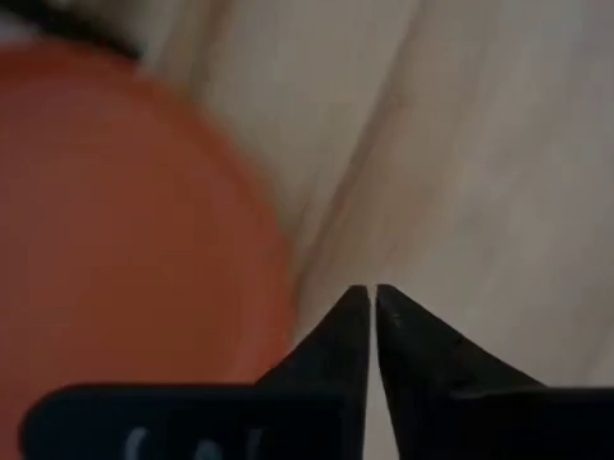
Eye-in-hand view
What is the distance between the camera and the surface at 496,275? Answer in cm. 18.0 cm
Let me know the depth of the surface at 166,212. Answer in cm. 18.4 cm
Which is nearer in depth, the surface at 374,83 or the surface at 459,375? the surface at 459,375
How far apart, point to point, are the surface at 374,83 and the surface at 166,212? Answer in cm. 10.5 cm
